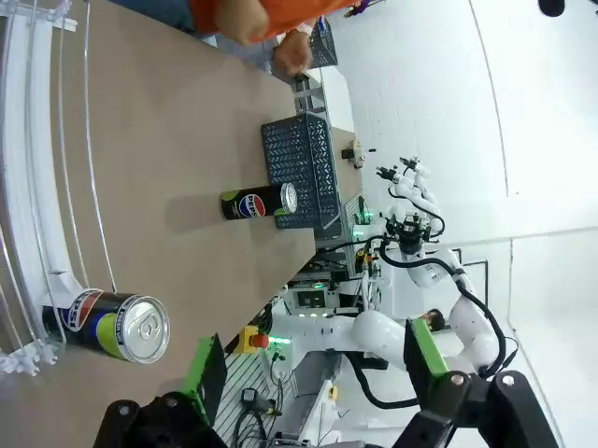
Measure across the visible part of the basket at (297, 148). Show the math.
True size ≈ 27.2 cm
Edge pixels: (292, 117), (310, 227)
Size in the image = √((310 - 292)² + (227 - 117)²) = 111 px
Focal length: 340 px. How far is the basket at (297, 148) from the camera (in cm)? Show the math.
Depth = focal length × true size / size in the image = 340 × 27.2 / 111 = 83.3 cm
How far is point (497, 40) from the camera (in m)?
3.158
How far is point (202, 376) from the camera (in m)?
0.110
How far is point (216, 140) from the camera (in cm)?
63.6
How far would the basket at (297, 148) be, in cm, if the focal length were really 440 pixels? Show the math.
Depth = focal length × true size / size in the image = 440 × 27.2 / 111 = 107.8 cm
